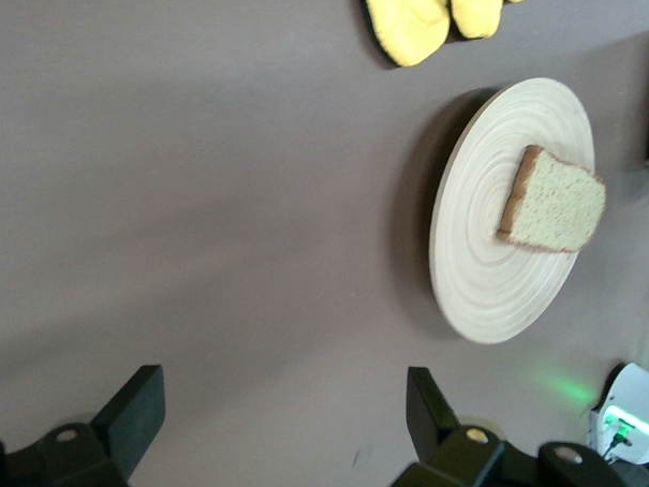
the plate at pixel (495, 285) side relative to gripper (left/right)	right
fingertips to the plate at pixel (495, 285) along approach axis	34.0 cm
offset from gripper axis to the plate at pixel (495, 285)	right: 23.4 cm, then down: 3.1 cm
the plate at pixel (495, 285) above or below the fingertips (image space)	above
